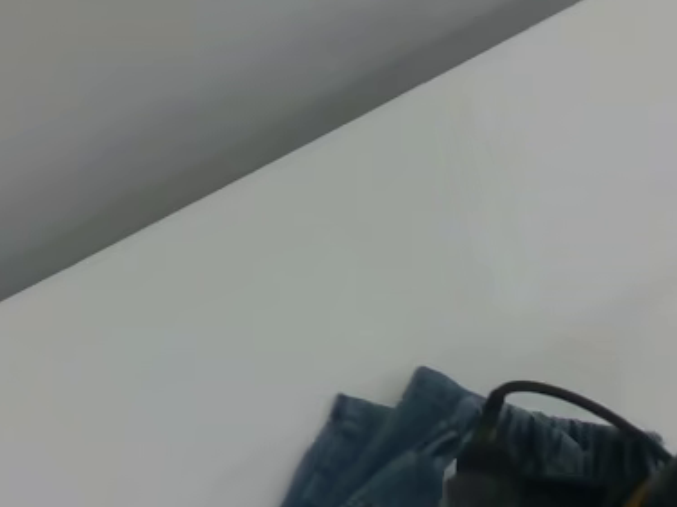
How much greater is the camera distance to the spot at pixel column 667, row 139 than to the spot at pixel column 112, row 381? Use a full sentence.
The spot at pixel column 667, row 139 is farther from the camera than the spot at pixel column 112, row 381 by 147 millimetres.
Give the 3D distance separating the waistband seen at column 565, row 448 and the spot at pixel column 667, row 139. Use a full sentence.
The Euclidean distance from the waistband seen at column 565, row 448 to the spot at pixel column 667, row 139 measures 302 millimetres.
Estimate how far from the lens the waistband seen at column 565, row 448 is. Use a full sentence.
The distance from the camera to the waistband seen at column 565, row 448 is 606 millimetres.
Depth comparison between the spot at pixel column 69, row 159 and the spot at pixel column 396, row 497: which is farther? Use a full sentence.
Checking the spot at pixel column 69, row 159 against the spot at pixel column 396, row 497, the farther from the camera turns out to be the spot at pixel column 69, row 159.
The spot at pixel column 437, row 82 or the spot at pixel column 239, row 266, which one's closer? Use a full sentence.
Depth-wise, of the spot at pixel column 239, row 266 and the spot at pixel column 437, row 82, the nearer is the spot at pixel column 239, row 266.
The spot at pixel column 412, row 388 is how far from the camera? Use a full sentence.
Looking through the camera, the spot at pixel column 412, row 388 is about 651 millimetres away.
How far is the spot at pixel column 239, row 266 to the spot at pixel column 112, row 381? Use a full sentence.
The straight-line distance between the spot at pixel column 239, row 266 and the spot at pixel column 112, row 381 is 116 millimetres.
